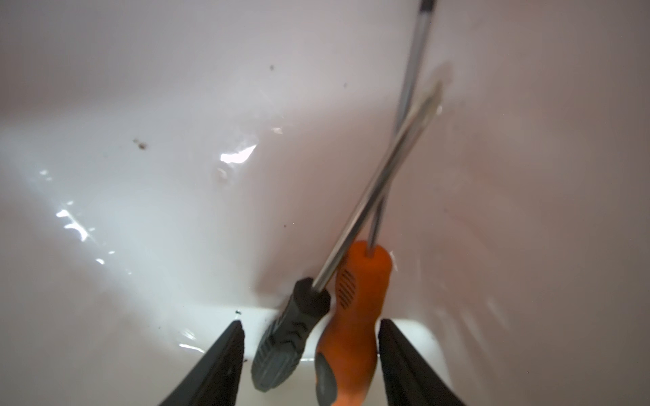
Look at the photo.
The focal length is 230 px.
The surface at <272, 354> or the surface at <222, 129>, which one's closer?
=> surface at <222, 129>
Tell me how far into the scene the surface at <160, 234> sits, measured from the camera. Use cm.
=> 9
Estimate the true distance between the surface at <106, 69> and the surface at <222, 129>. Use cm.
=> 3
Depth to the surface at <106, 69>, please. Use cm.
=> 6
